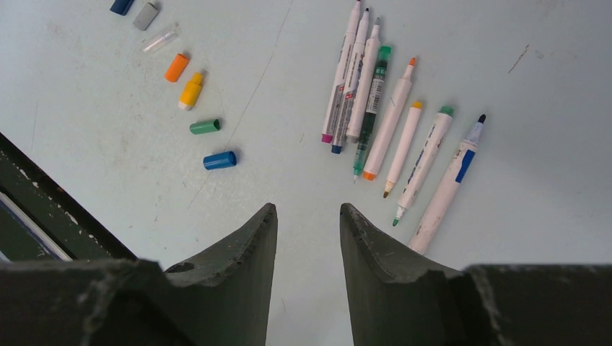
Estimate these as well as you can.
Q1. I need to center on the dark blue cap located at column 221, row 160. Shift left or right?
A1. Left

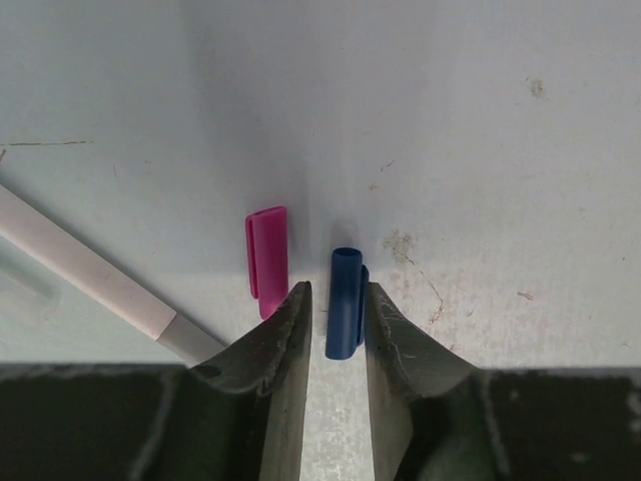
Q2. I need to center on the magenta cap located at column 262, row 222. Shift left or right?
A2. Left

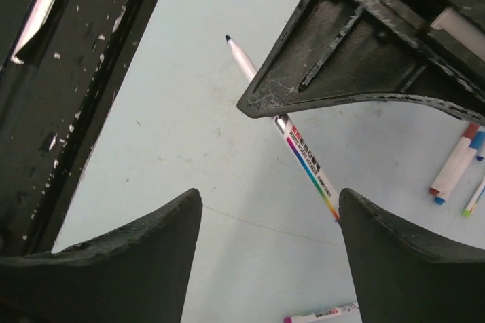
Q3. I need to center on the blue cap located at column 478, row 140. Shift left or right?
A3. Right

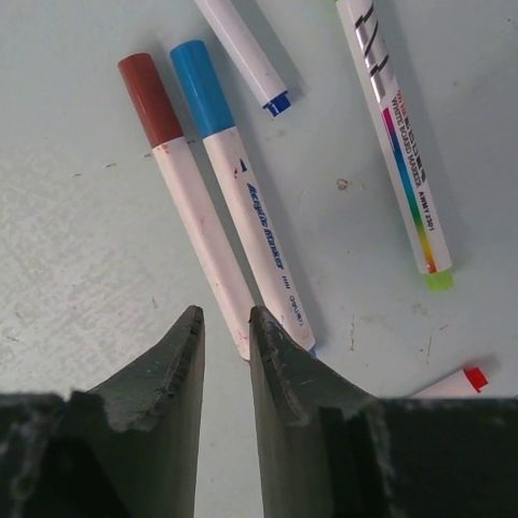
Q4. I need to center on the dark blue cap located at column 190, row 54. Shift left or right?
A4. Left

